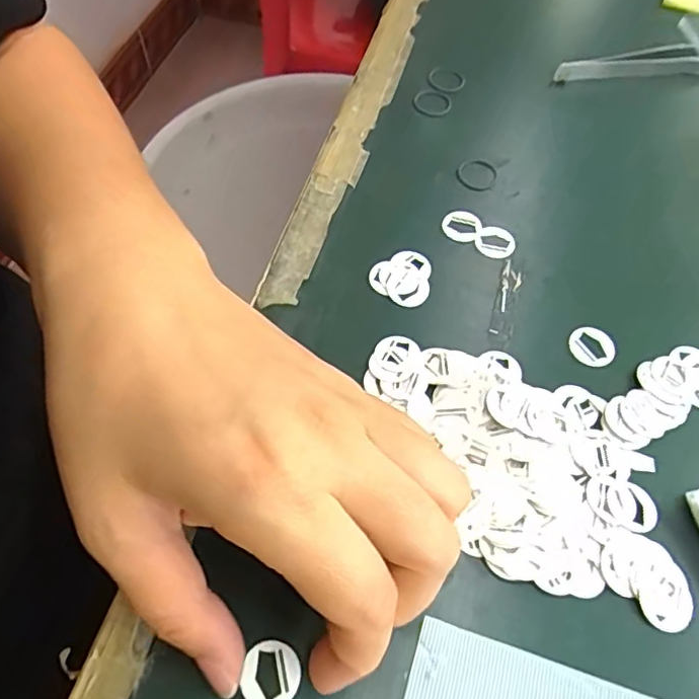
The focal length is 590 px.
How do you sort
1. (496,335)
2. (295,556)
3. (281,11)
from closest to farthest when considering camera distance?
(295,556), (496,335), (281,11)

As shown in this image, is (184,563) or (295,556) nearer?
(295,556)

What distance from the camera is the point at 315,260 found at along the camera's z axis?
262 mm

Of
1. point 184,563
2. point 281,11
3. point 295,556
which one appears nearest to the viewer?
point 295,556

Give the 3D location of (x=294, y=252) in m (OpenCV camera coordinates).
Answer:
(-0.025, -0.044, 0.263)

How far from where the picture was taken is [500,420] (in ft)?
0.71

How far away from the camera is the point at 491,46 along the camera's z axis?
21.30 inches

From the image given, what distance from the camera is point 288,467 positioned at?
141 mm

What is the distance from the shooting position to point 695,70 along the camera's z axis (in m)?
0.34

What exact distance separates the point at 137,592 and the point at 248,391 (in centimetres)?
6.4

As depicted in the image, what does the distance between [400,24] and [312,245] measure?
0.596 feet

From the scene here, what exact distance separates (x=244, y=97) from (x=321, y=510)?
73.7 centimetres

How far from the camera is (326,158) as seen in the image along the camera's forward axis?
11.62 inches

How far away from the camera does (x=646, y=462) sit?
0.22 meters

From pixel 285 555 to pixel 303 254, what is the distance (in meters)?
0.15

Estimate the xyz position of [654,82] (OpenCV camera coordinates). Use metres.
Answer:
(0.180, -0.158, 0.345)

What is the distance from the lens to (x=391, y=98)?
32.1 cm

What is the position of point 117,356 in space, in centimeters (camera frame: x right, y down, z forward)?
(-6.0, 0.2, 15.2)

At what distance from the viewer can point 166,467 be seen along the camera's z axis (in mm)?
144

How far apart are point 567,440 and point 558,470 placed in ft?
0.04

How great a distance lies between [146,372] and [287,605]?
92mm

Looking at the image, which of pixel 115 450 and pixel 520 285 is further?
pixel 520 285

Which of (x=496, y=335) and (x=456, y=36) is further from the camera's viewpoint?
(x=456, y=36)
